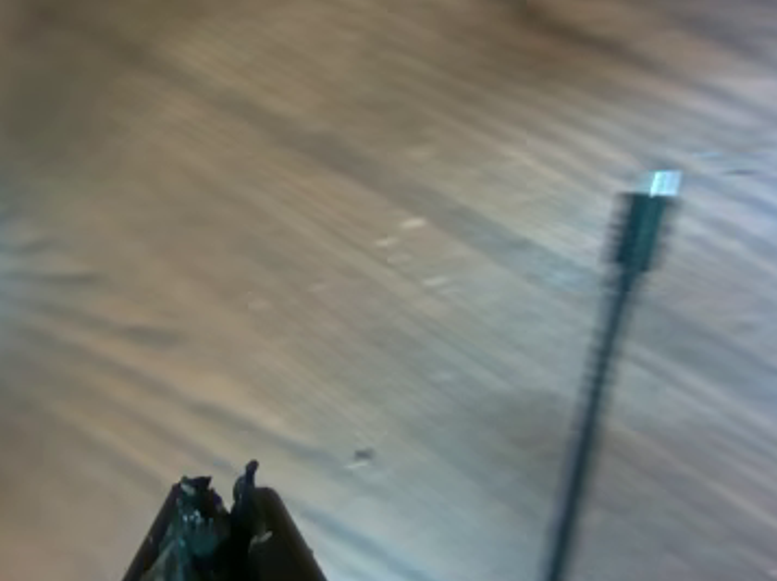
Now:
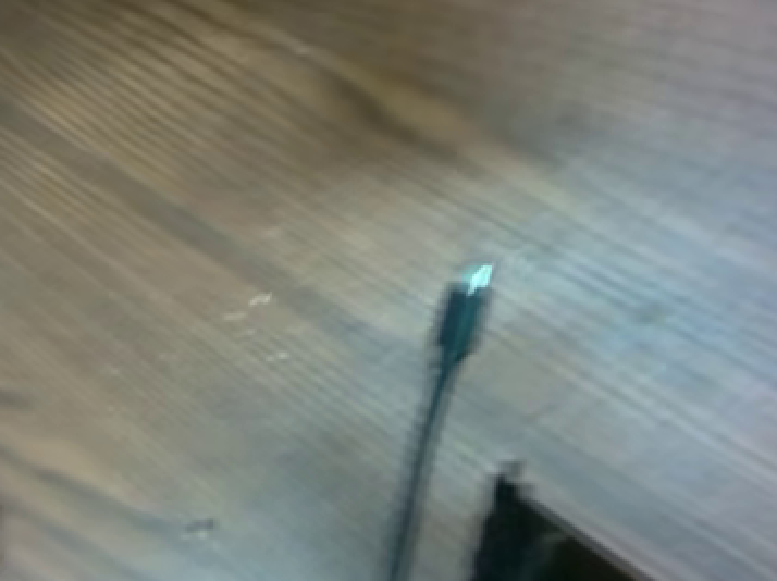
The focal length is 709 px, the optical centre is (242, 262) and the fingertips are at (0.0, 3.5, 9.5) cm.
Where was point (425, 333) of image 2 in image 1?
[598, 250]
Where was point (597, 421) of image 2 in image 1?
out of view
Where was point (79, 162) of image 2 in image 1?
[214, 99]
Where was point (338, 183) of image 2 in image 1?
[493, 94]
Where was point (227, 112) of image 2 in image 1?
[365, 30]
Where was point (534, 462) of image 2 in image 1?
[731, 387]
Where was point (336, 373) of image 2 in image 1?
[499, 295]
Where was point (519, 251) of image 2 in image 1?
[706, 153]
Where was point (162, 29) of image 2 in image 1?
out of view
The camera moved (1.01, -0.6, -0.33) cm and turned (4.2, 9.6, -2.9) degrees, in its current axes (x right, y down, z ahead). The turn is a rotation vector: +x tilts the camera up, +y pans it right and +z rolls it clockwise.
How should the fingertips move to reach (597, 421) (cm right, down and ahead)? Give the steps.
In image 1: out of view, so can't triangulate
Depth by eye ≈ 19.6 cm
Right of the camera = (x - centre x) * depth / focal length = (597 - 242) * 19.6 / 709 = 9.8 cm
Down from the camera = (y - centre y) * depth / focal length = (421 - 262) * 19.6 / 709 = 4.4 cm
From the fingertips = (right, down, depth) - fingertips = (9.8, 4.4, 19.6) - (0.0, 3.5, 9.5) = (9.8, 0.9, 10.1) cm
If I closed now, would that point be between the fingertips? no
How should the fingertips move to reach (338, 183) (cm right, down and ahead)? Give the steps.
In image 1: (493, 94)
Lens distortion: small
Without the rotation = (493, 94) rotated by (-4.2, -9.6, 2.9) degrees = (370, 163)
Shift in x = 370 - 338 = 32 px
Pixels from centre = 370 - 242 = 128 px
Depth = (focal length * move right - pixels from centre * move ahead) / shift = (709 * 1.01 - 128 * (-0.33)) / 32 = (716.09 - (-42.24)) / 32 = 758.33 / 32 = 23.7 cm
Right of the camera = (x - centre x) * depth / focal length = (338 - 242) * 23.7 / 709 = 3.2 cm
Down from the camera = (y - centre y) * depth / focal length = (183 - 262) * 23.7 / 709 = -2.6 cm
From the fingertips = (right, down, depth) - fingertips = (3.2, -2.6, 23.7) - (0.0, 3.5, 9.5) = (3.2, -6.1, 14.2) cm
If I closed now, would that point be between the fingertips? no
